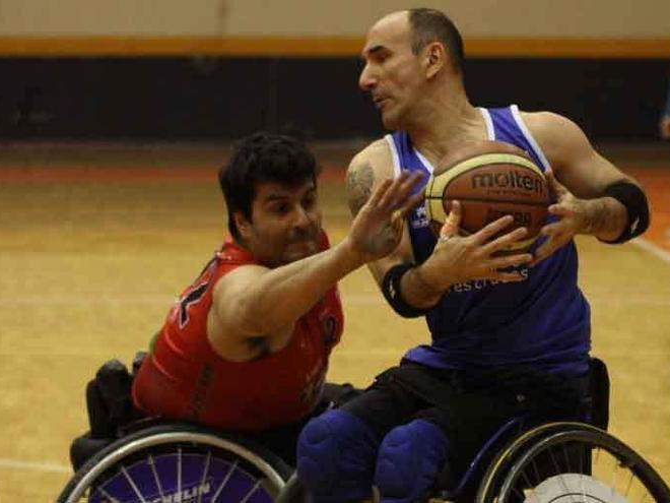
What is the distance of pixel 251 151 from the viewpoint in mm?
7480

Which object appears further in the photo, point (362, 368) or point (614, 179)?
point (362, 368)

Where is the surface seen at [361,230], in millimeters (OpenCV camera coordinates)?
(53, -42, 6527)

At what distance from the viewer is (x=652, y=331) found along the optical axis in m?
16.1

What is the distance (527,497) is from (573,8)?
29.5m

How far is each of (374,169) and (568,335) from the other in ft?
1.92

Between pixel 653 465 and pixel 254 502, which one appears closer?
pixel 254 502

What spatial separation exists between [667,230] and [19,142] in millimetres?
13511

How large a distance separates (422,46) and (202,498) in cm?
115

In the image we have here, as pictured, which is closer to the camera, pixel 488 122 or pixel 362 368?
pixel 488 122

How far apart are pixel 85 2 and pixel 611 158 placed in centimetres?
608

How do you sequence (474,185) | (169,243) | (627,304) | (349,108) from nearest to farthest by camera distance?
1. (474,185)
2. (627,304)
3. (169,243)
4. (349,108)

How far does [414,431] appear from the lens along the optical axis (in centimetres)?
697

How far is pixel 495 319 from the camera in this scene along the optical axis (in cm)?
744

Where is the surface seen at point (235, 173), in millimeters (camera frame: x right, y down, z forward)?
(-224, -175, 7480)

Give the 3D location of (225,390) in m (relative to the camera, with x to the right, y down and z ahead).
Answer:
(-0.24, 0.31, 7.43)

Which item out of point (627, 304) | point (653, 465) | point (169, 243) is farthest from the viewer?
point (169, 243)

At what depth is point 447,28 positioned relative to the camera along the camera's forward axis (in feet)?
25.4

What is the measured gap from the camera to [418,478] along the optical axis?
6832 mm

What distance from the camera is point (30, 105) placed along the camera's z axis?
35431mm

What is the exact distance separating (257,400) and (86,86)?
28220 mm

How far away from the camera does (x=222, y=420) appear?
749 cm

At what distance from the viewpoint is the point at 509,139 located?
763cm
